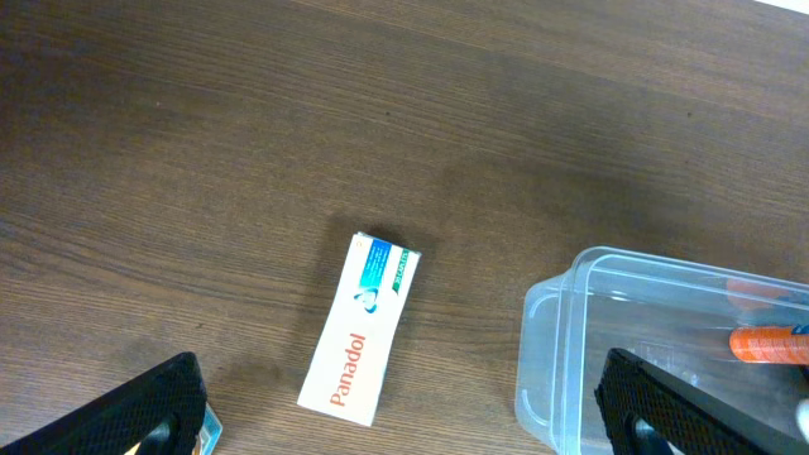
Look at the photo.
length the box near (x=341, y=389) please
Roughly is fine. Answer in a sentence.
It measures roughly 5 in.
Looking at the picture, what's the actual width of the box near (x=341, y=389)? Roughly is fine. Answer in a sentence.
It measures about 2 in.
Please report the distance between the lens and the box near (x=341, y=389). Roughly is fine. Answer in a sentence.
The camera is 11 in from the box near (x=341, y=389).
